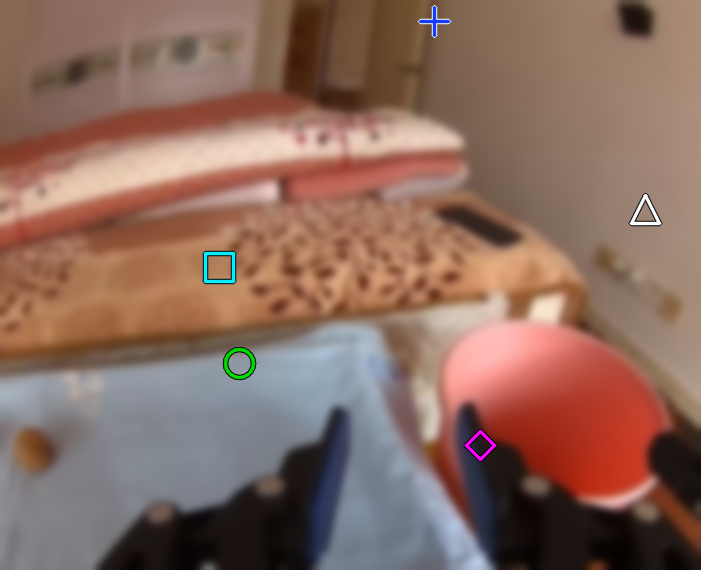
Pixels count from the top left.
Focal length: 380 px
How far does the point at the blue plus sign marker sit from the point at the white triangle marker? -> 193.6 cm
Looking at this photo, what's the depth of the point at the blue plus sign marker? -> 206.5 cm
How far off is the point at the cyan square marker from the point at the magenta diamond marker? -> 42.8 cm
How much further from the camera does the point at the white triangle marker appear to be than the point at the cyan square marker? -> 53.3 cm
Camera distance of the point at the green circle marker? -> 31.5 cm
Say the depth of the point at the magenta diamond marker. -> 8.8 cm
